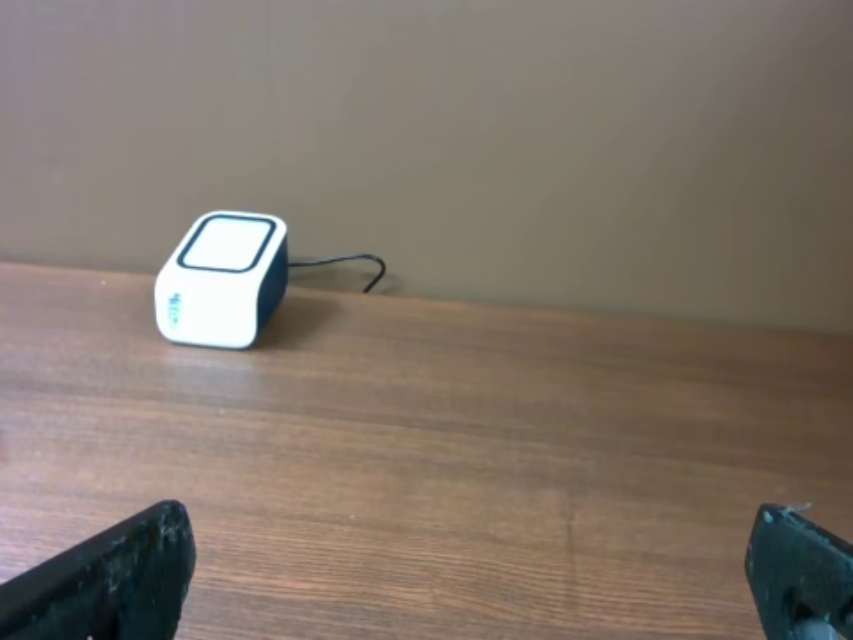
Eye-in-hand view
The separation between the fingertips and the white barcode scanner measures 0.45 m.
